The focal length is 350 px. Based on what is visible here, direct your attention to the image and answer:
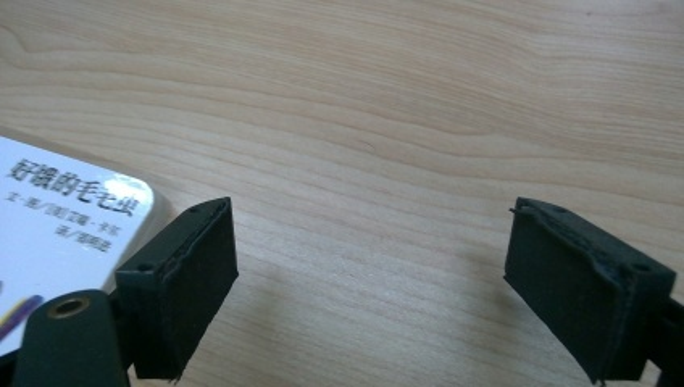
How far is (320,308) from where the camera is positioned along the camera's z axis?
4.33 inches

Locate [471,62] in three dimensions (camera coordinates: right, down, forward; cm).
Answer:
(5.8, -5.8, 15.3)

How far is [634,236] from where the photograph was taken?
4.45 inches

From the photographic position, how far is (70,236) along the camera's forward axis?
0.113 metres

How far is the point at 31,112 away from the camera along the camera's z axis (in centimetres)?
15.4

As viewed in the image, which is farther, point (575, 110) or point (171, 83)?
point (171, 83)

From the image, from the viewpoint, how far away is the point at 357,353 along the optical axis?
4.07 inches

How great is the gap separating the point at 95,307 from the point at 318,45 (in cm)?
14.0

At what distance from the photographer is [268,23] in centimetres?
17.2

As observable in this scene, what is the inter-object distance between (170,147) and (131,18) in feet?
0.292

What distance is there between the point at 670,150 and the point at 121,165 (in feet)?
0.676

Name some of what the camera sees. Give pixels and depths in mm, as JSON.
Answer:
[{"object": "white caterpillar picture book", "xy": [57, 218], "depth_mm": 116}]

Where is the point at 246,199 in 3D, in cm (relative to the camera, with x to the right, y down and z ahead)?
(-3.5, 0.2, 12.9)

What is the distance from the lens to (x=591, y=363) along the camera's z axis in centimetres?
6.7

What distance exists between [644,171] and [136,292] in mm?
158

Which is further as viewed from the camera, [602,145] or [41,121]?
[41,121]

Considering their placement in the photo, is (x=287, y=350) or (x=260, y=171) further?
(x=260, y=171)

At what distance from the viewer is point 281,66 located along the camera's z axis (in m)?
0.158
